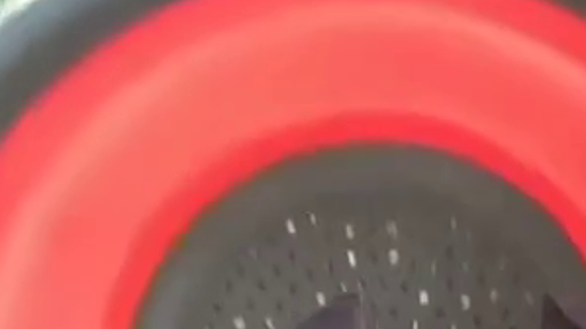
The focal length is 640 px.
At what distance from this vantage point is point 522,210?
7.18 inches

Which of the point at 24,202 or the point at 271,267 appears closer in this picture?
the point at 24,202

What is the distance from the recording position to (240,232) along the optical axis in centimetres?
19.8

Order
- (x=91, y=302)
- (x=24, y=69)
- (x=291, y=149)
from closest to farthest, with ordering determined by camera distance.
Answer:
(x=24, y=69) → (x=91, y=302) → (x=291, y=149)

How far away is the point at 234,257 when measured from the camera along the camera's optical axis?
0.197 meters

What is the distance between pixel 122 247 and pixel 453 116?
0.097 m

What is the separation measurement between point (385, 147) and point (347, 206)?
0.074 feet

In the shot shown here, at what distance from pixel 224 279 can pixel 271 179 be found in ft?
0.109

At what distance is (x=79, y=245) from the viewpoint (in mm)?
167

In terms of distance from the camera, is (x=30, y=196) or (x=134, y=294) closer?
(x=30, y=196)

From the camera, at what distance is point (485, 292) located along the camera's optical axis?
7.38 inches

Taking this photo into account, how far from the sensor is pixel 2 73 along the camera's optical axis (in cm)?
14.8

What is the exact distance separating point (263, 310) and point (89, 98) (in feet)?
0.256

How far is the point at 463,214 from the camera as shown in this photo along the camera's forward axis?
0.192 meters

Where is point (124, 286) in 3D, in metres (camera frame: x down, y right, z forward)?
(0.033, -0.044, 0.180)

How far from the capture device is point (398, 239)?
0.652 ft

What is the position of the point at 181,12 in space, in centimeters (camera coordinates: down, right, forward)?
(-3.6, -2.6, 16.3)

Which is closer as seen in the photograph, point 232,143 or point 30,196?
point 30,196

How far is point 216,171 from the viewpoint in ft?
0.618

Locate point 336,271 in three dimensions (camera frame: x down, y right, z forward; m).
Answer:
(0.033, 0.014, 0.198)

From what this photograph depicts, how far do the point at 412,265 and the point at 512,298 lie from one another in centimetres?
3.2

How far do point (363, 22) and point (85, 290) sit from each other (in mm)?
98

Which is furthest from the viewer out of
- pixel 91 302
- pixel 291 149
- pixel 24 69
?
pixel 291 149
